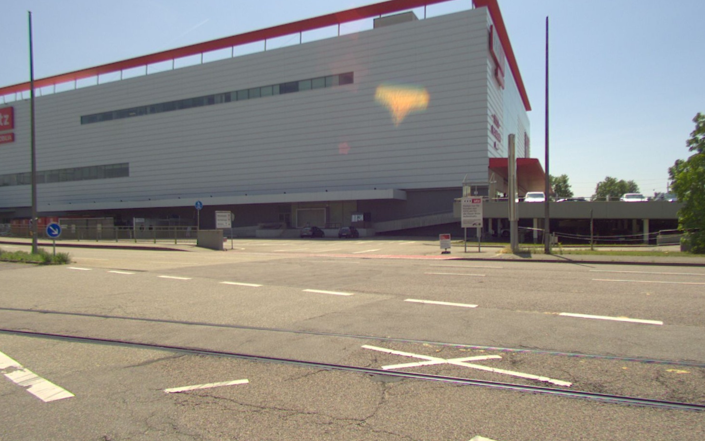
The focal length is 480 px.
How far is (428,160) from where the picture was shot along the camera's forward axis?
204 feet

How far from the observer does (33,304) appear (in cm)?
949

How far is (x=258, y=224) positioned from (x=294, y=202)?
633 cm

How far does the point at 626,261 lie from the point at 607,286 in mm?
9614

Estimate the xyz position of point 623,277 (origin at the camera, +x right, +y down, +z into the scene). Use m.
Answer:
(6.99, 1.43, 12.63)

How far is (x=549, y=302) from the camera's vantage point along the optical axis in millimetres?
8735

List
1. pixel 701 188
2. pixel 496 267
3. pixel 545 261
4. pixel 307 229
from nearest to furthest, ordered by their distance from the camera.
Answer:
pixel 496 267 → pixel 545 261 → pixel 701 188 → pixel 307 229

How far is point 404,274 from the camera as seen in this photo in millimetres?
13942

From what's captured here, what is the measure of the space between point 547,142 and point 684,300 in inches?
623

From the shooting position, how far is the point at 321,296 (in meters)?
9.83

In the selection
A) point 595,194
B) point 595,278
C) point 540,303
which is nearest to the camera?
point 540,303

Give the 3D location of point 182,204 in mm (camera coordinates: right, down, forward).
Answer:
(-25960, -2408, 72493)

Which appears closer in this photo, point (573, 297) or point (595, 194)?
point (573, 297)

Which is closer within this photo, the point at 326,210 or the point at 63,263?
the point at 63,263

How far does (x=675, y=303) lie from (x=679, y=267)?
358 inches

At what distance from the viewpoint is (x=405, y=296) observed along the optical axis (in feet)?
31.7

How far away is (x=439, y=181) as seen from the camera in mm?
61498

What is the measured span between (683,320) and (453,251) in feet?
65.9

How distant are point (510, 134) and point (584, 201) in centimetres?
1758

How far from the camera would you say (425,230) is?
207 feet

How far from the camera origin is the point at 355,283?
11.9 m

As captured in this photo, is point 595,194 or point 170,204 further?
point 170,204

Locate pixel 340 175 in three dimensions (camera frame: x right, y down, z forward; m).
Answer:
(-1.71, -6.05, 67.11)
